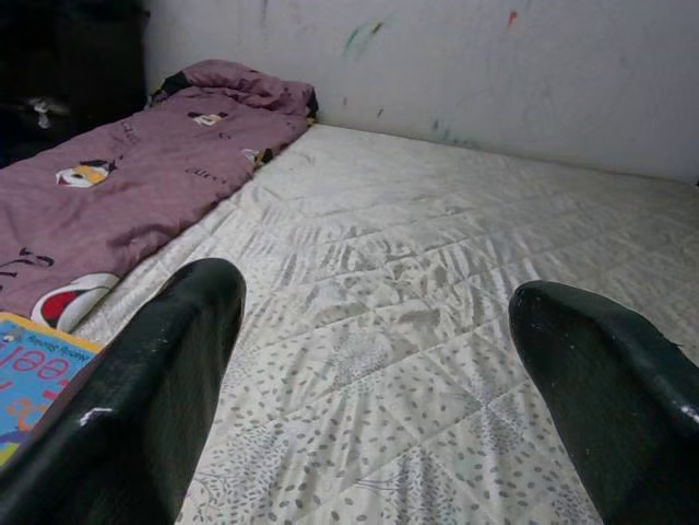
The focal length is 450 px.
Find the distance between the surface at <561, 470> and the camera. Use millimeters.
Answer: 416
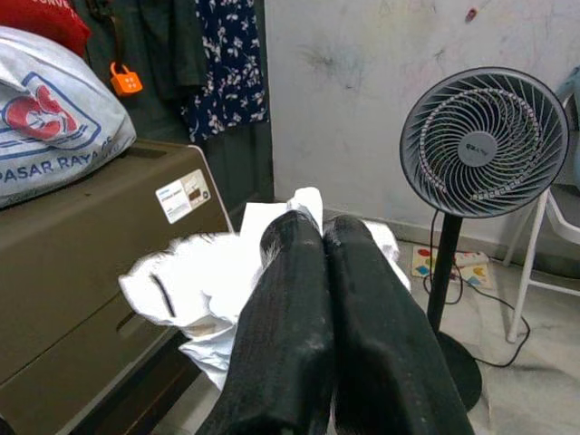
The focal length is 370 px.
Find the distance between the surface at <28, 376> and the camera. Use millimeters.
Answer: 347
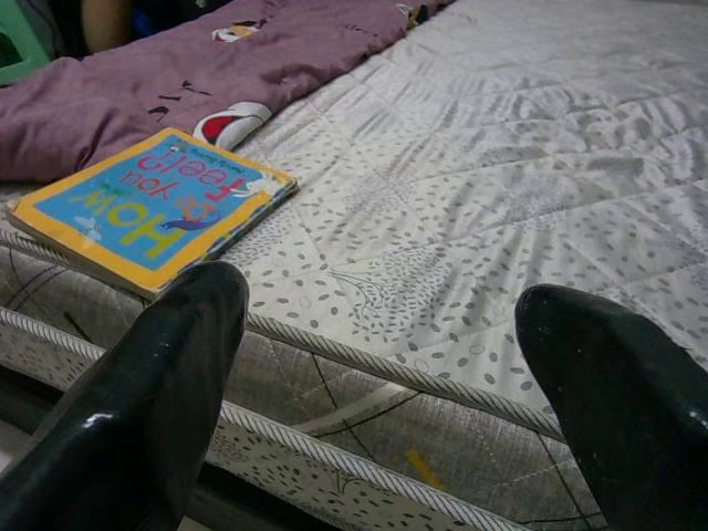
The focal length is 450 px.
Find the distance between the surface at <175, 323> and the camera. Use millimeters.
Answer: 70
